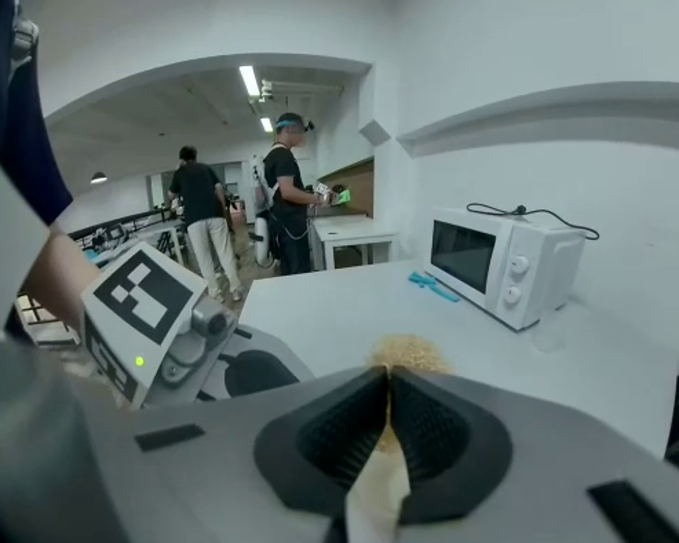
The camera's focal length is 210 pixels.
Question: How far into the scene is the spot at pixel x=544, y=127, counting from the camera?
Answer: About 46cm from the camera.

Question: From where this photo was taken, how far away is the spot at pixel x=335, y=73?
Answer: Its depth is about 284cm.

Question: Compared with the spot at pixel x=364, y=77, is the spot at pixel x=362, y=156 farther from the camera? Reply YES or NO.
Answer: YES

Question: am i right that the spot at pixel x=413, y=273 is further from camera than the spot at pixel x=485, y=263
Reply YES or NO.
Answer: YES

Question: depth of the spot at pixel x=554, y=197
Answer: 51cm or so.

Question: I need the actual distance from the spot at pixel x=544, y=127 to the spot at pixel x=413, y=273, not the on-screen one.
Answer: That's roughly 84cm.

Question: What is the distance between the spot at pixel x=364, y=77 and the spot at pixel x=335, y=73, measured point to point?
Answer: Around 226cm, point to point.

